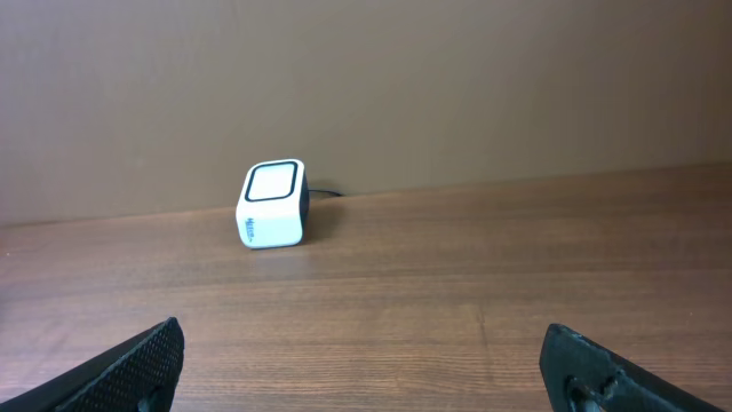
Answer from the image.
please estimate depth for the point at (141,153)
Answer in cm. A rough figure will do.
65 cm
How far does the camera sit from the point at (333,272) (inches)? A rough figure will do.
18 in
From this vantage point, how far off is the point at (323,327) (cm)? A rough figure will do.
37 cm
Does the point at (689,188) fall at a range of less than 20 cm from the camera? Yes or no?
no
